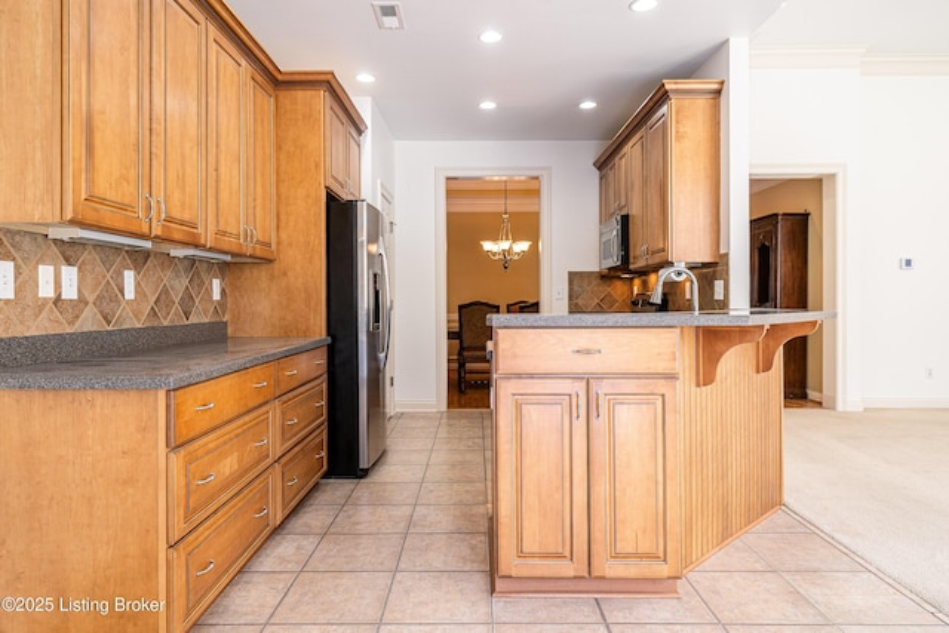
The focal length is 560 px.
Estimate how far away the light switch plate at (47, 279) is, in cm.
191.5
